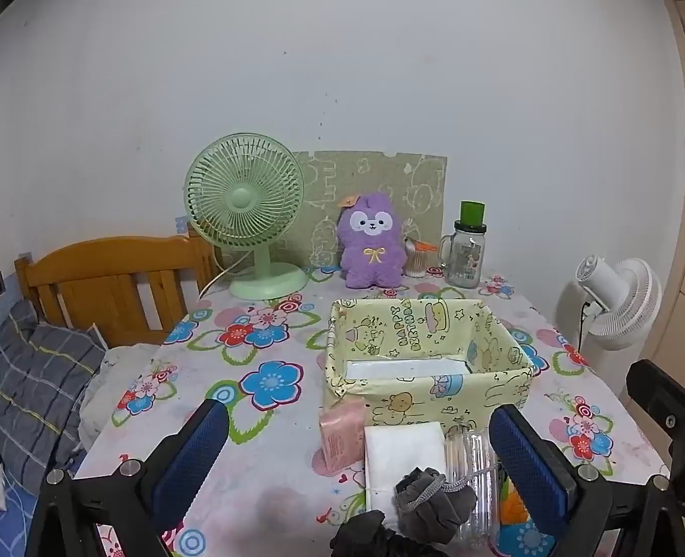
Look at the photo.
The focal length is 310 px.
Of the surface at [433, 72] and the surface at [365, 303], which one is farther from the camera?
The surface at [433, 72], it's more distant.

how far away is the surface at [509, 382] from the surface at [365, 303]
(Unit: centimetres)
19.2 centimeters

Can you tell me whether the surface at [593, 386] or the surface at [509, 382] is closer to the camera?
Going with the surface at [509, 382].

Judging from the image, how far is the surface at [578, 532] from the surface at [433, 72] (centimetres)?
Approximately 81.0 centimeters.

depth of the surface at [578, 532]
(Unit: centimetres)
It's about 3.4 centimeters away.

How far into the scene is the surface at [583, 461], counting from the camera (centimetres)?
Around 22.1 centimeters.

